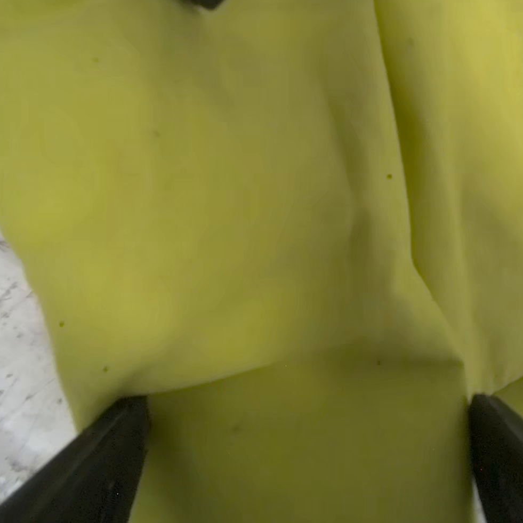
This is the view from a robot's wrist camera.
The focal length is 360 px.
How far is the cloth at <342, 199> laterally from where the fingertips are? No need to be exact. The left/right displacement of the cloth at <342, 199> relative to the tool tip is 12 mm to the right.
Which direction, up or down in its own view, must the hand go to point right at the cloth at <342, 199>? Pointing the TCP at the cloth at <342, 199> means moving it in the image up.
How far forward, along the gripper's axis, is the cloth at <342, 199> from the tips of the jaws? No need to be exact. Along the tool axis, the cloth at <342, 199> sits beyond the tool tip by 27 mm.
